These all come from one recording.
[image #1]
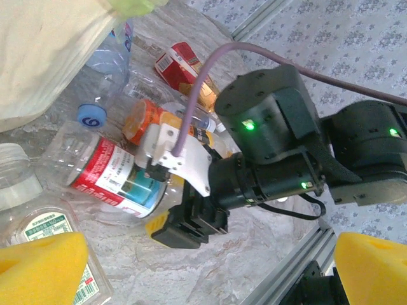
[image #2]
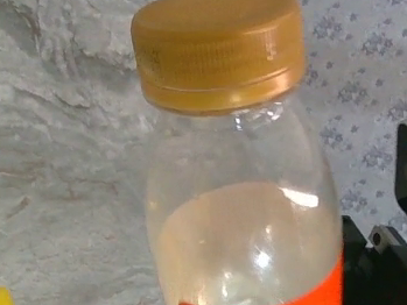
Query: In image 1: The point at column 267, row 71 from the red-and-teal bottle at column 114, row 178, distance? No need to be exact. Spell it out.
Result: eighteen centimetres
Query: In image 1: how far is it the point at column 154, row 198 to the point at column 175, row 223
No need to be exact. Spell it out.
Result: five centimetres
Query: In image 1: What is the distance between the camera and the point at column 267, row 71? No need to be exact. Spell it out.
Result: twenty centimetres
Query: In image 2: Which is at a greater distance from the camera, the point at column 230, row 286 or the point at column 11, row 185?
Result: the point at column 11, row 185
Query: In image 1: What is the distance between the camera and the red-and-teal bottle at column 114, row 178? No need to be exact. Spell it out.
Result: twenty-six centimetres
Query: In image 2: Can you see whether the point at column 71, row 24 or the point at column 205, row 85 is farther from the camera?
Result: the point at column 71, row 24
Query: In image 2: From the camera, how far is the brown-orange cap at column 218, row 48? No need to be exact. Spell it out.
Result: nine centimetres
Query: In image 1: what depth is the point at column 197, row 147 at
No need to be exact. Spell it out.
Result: twenty-six centimetres
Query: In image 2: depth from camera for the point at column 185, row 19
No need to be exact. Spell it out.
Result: ten centimetres
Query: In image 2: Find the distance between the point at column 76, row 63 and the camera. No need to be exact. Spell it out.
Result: forty-five centimetres
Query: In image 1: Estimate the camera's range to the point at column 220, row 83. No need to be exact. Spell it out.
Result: sixty-five centimetres
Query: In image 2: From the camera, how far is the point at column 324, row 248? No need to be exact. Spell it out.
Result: twelve centimetres
